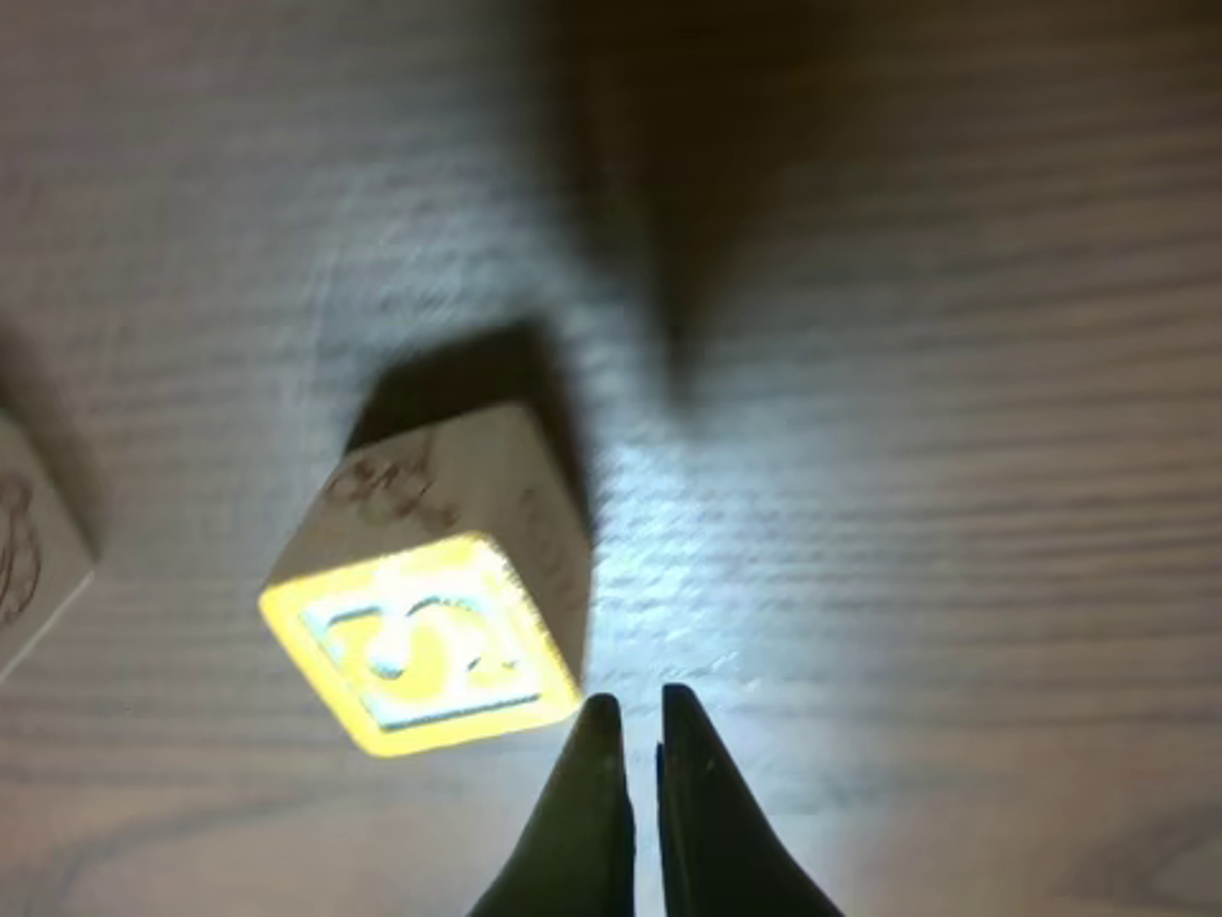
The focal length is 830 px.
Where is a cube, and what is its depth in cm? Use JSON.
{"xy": [428, 584], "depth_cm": 9.1}
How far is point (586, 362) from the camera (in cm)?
10.9
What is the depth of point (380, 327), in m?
0.108
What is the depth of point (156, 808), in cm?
16.5
